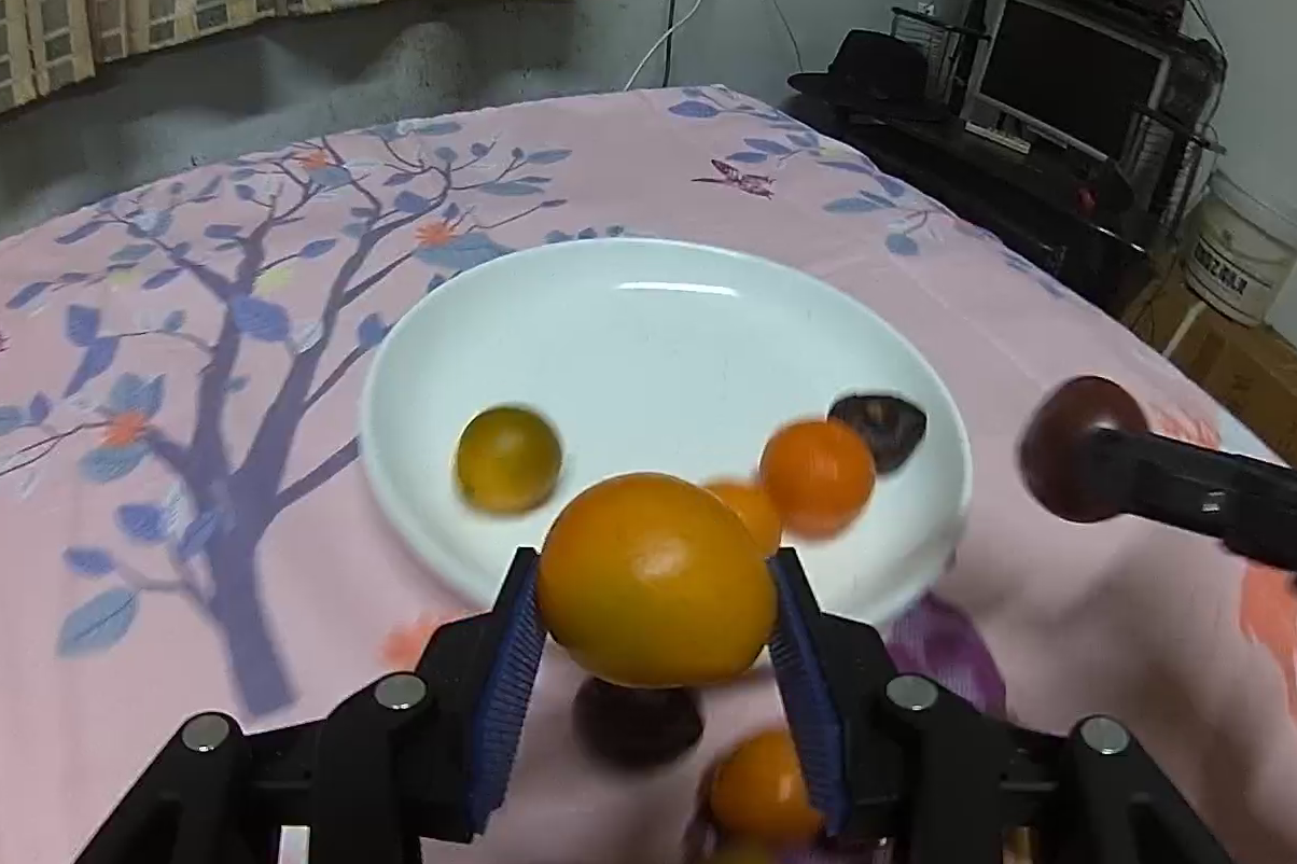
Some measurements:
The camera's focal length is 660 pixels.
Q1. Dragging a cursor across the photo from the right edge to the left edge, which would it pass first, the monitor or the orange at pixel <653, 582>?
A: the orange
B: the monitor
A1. B

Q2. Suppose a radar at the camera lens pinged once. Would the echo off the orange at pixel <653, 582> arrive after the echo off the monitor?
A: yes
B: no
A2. B

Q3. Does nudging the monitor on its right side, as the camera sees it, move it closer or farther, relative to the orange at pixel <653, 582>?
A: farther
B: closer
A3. B

